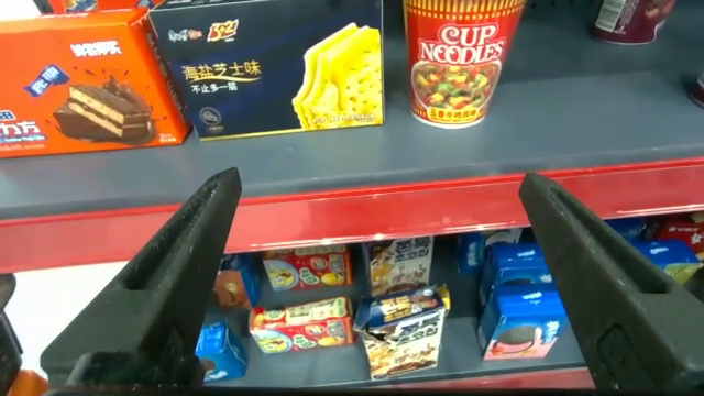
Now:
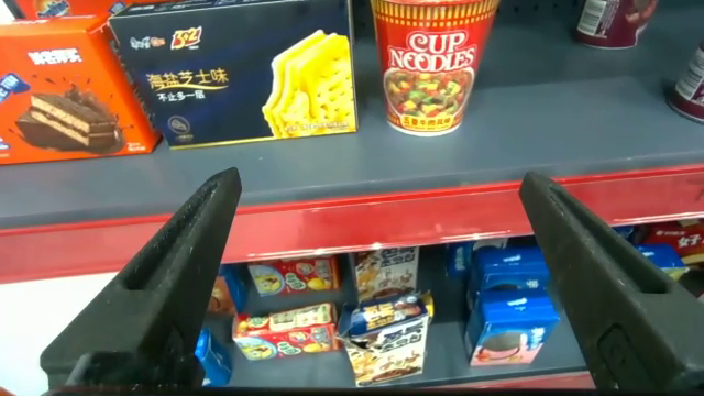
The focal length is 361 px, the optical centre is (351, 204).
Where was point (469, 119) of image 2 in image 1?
[494, 111]
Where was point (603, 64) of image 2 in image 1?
[622, 59]
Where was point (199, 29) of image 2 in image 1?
[236, 21]
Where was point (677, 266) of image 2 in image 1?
[691, 262]
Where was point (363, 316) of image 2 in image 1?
[380, 308]
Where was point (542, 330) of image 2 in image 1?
[557, 324]
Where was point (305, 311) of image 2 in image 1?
[321, 305]
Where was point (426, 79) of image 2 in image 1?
[455, 72]
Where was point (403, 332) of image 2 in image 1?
[419, 325]
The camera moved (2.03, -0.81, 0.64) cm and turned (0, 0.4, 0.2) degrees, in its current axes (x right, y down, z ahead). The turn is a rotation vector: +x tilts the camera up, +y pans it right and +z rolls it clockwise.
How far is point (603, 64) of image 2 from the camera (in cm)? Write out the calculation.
Same point in image 1: (622, 59)
Lens distortion: small
With the camera's turn undone = (622, 59) rotated by (0, -0.4, -0.2) degrees = (618, 59)
Parallax in x = 618 - 603 = 15 px
Pixels from centre = 618 - 351 = 267 px
Depth = (focal length * move right - pixels from centre * move ahead) / parallax = (361 * 2.03 - 267 * 0.64) / 15 = (732.83 - 170.88) / 15 = 561.95 / 15 = 37.5 cm
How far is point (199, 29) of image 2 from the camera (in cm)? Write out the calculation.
Same point in image 1: (236, 21)
Lens distortion: small
With the camera's turn undone = (236, 21) rotated by (0, -0.4, -0.2) degrees = (233, 21)
Parallax in x = 233 - 199 = 34 px
Pixels from centre = 233 - 351 = -118 px
Depth = (focal length * move right - pixels from centre * move ahead) / parallax = (361 * 2.03 - (-118) * 0.64) / 34 = (732.83 - (-75.52)) / 34 = 808.35 / 34 = 23.8 cm
